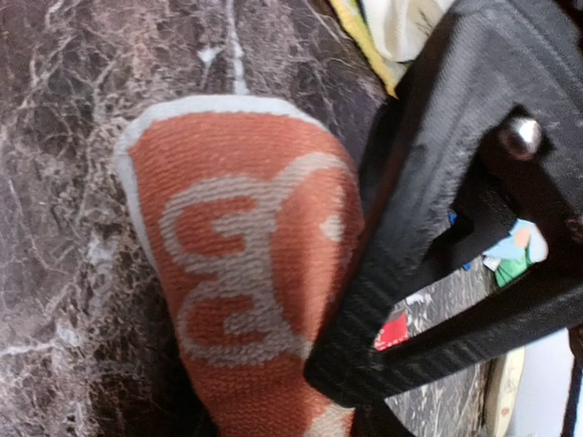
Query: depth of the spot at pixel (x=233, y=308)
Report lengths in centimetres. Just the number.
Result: 6.4
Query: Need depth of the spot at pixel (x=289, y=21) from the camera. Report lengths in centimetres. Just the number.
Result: 13.9
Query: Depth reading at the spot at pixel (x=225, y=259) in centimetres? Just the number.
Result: 6.5
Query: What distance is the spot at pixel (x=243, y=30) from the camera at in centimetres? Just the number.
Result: 11.9
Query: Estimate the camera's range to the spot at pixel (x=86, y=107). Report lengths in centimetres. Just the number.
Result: 7.7
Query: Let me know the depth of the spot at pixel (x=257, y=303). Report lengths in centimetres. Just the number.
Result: 6.3
